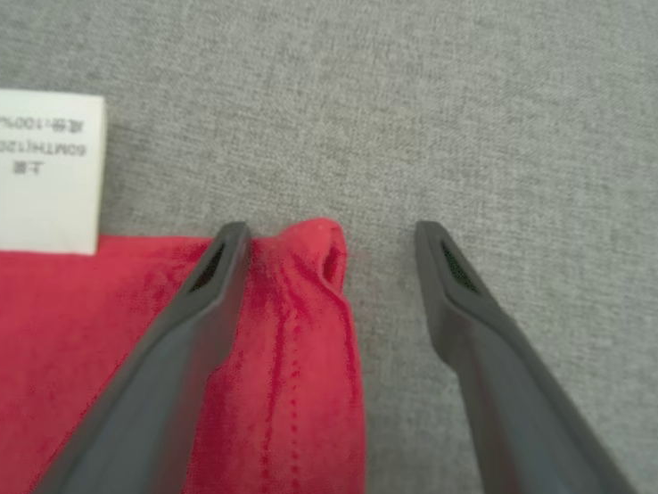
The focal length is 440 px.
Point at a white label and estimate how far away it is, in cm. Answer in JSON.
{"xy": [31, 140], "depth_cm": 8.8}
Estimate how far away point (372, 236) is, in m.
0.105
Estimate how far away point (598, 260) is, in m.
0.112
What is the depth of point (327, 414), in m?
0.082
